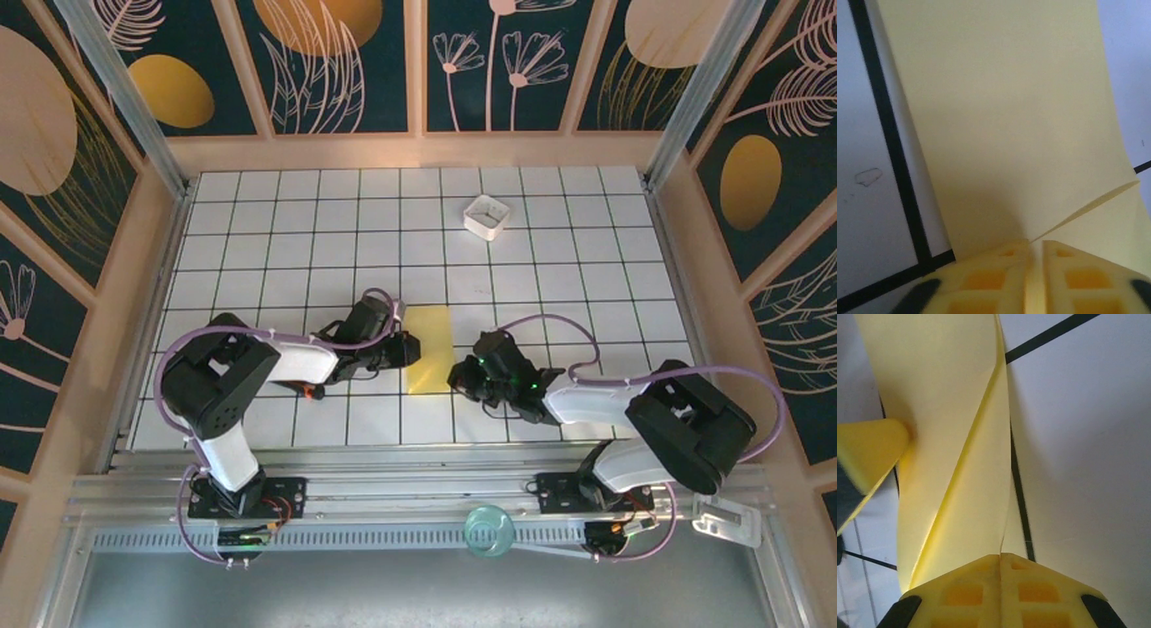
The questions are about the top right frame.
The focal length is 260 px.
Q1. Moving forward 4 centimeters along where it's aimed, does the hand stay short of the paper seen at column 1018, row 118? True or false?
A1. false

